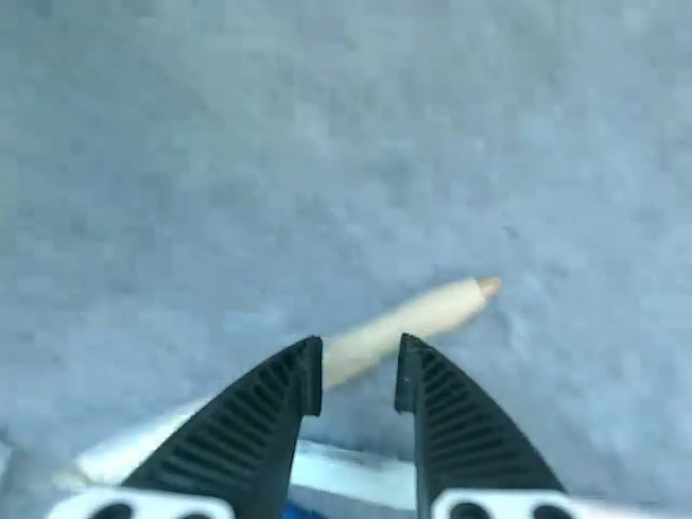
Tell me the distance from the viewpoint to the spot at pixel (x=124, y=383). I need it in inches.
6.3 in.

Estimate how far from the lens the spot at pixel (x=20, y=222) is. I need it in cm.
14.9 cm.

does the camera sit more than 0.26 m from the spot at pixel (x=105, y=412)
Nope.

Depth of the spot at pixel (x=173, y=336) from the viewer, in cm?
15.2 cm.

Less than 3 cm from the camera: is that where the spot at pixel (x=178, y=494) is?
Nope.

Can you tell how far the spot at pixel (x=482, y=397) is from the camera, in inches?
4.0 in.

